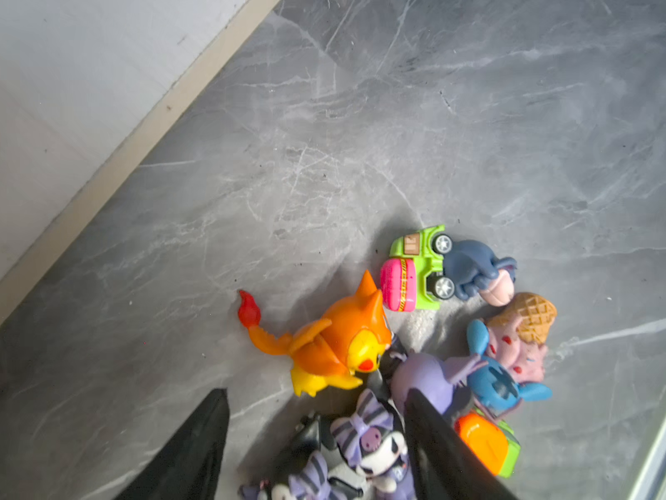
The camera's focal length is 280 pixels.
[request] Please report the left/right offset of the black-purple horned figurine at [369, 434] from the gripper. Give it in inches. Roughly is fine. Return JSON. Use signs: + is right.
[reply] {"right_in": 1}
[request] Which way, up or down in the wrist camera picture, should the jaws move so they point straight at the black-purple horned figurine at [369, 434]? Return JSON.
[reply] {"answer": "down"}
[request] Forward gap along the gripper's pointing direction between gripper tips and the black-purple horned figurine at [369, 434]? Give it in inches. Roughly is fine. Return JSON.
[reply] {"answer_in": 1}
